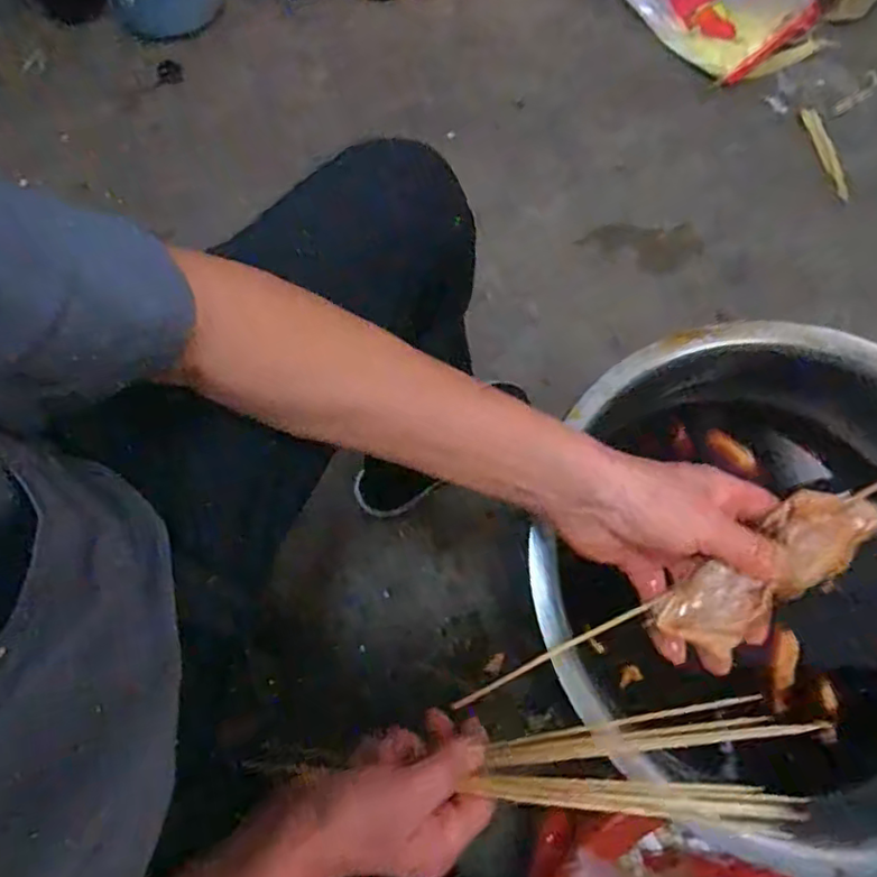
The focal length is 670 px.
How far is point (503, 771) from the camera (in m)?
0.37
